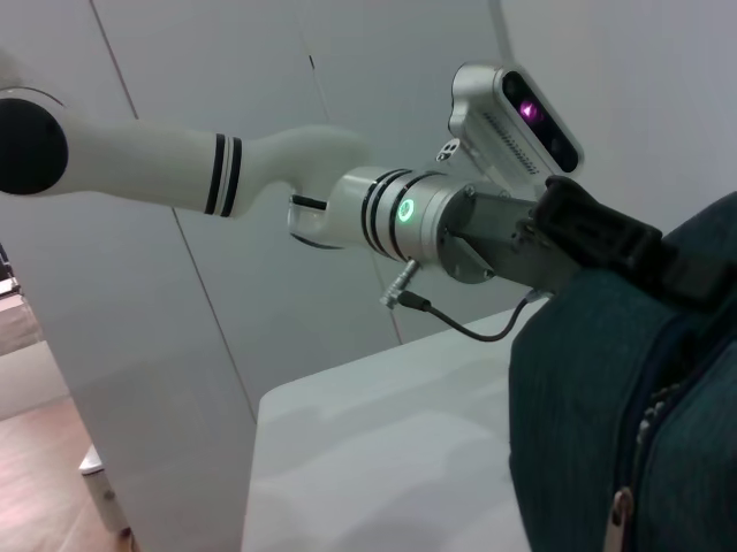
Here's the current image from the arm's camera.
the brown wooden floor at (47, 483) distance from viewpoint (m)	2.18
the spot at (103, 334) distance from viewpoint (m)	1.42
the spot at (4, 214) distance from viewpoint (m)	1.37
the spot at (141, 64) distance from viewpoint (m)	1.32
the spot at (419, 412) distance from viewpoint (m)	0.62
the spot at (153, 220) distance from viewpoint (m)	1.36
